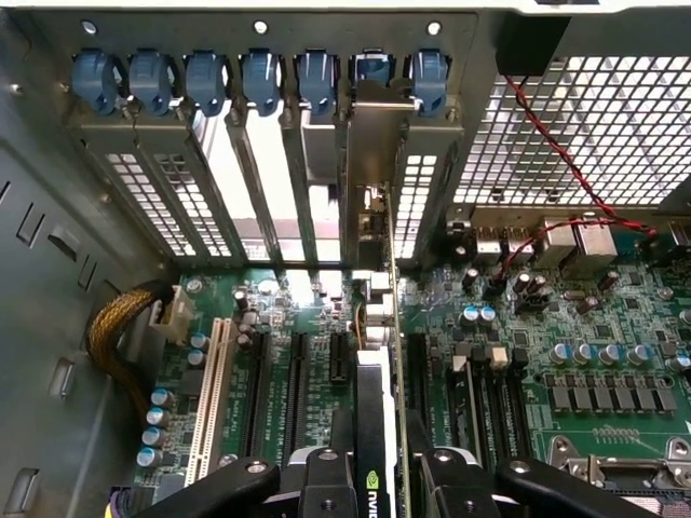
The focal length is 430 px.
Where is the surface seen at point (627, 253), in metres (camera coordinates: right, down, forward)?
(0.168, -0.006, 0.250)

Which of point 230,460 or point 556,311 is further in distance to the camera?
point 556,311

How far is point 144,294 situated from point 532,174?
18.5 centimetres

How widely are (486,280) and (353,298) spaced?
7.7 centimetres

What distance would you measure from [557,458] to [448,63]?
0.182 meters

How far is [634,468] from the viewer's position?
19.5 cm

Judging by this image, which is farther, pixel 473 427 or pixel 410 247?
pixel 410 247

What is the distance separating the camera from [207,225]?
213 millimetres

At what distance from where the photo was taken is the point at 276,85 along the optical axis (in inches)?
6.04

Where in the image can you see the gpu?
(375, 405)

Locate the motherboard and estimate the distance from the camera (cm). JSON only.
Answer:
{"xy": [561, 325], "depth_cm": 23.1}

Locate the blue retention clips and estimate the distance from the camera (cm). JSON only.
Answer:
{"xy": [373, 70], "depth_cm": 15.3}

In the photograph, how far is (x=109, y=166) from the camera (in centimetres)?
17.5

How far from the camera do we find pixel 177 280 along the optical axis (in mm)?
250

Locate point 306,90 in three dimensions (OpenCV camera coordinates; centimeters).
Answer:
(-1.4, -6.2, 15.1)

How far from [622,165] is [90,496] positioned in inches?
11.00

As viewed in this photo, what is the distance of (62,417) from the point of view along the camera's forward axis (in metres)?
0.161

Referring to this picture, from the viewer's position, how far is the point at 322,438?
0.204m

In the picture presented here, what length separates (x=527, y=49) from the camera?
13.5 centimetres

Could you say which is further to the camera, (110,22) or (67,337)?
(67,337)
